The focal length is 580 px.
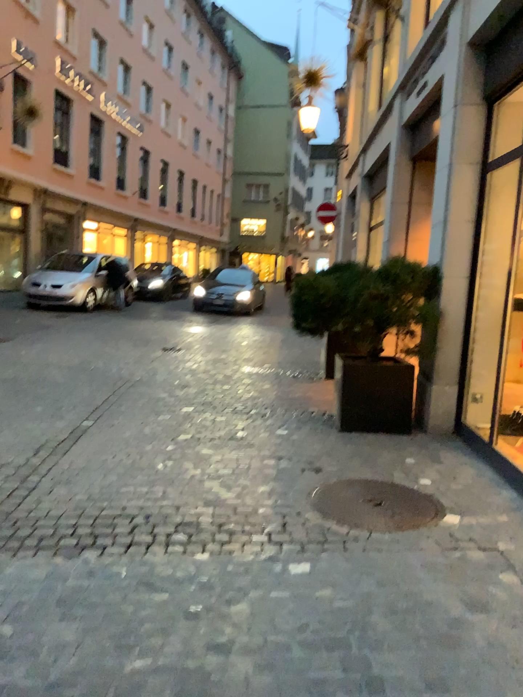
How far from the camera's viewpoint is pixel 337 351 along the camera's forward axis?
4.83 meters

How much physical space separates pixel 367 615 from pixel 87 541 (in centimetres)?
136

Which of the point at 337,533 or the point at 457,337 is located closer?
the point at 337,533

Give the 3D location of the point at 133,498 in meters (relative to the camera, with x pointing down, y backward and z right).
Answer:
(0.90, -3.32, -0.73)

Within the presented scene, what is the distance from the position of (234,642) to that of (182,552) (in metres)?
0.72

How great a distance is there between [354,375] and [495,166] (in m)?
1.96

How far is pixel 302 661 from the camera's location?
1944 mm

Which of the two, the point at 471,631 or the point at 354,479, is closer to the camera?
the point at 471,631

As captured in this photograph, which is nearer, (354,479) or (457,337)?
(354,479)

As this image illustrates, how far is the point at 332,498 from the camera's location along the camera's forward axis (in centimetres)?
341

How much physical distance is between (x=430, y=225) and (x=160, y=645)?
3.82 meters

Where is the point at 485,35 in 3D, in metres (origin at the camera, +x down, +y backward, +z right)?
(-2.20, -4.16, 1.61)

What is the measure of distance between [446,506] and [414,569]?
83 centimetres

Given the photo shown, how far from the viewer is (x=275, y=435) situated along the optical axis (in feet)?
15.6

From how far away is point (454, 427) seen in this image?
15.8 feet

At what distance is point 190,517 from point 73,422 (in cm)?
215

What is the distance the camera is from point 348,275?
15.7 feet

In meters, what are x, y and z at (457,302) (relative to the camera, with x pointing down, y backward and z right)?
(-0.31, -4.68, 1.60)

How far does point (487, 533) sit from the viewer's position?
9.86ft

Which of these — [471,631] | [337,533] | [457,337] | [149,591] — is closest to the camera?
[471,631]

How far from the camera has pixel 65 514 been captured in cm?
308

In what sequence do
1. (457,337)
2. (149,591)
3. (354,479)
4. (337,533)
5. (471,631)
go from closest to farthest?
(471,631), (149,591), (337,533), (354,479), (457,337)

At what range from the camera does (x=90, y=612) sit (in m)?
2.19
